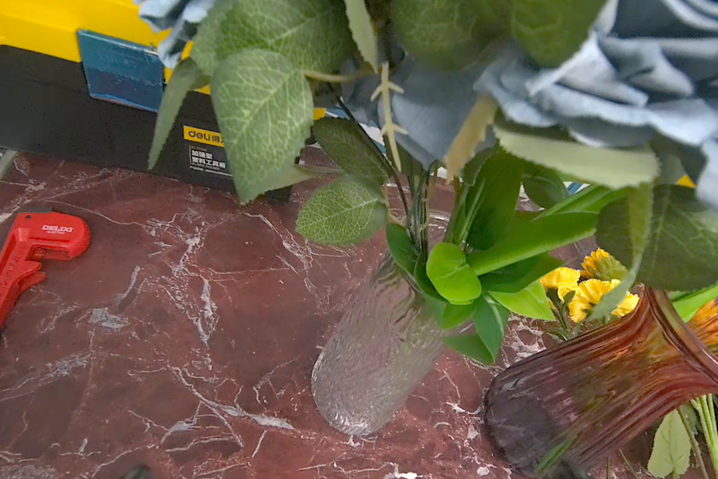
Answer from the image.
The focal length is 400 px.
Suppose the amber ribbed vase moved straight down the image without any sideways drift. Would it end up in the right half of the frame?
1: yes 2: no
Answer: 1
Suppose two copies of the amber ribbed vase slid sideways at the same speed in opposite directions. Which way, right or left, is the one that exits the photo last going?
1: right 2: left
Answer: 2
